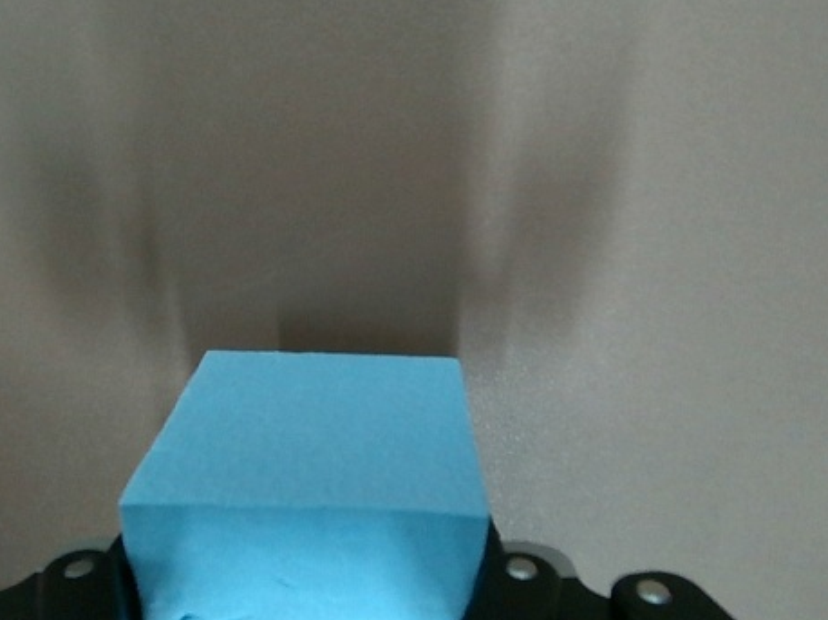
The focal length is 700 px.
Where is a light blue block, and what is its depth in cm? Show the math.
Pixel: (308, 517)
Edges: (123, 520), (487, 520)
Size in pixels = 487 - 123 = 364 px
Real size ~ 5.9 cm
Distance from the camera = focal length * real size / size in pixels = 700 * 5.9 / 364 = 11.3 cm
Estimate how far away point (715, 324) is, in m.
0.165
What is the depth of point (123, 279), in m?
0.174
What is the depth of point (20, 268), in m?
0.175
